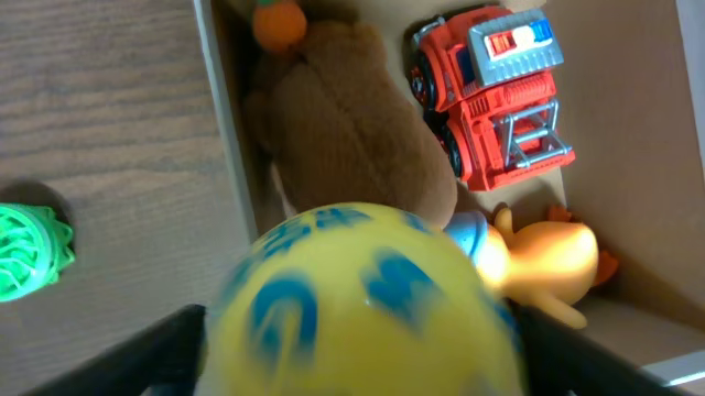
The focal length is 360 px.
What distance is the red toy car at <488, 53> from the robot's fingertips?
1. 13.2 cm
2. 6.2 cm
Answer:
1.
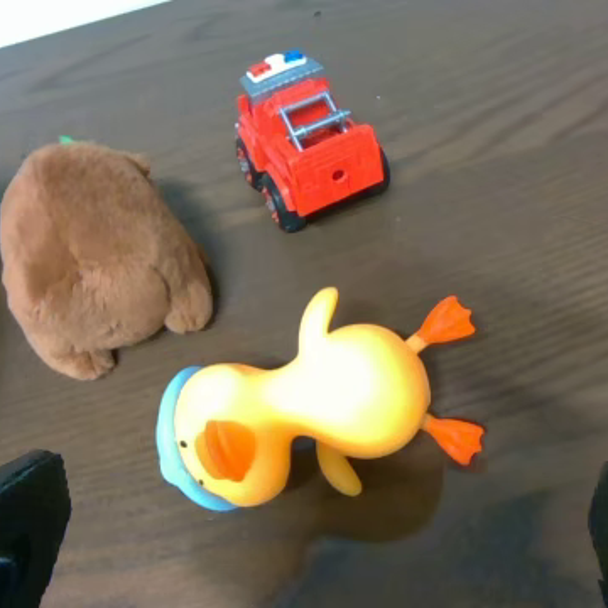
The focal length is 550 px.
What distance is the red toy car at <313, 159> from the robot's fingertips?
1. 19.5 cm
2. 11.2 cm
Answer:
1.
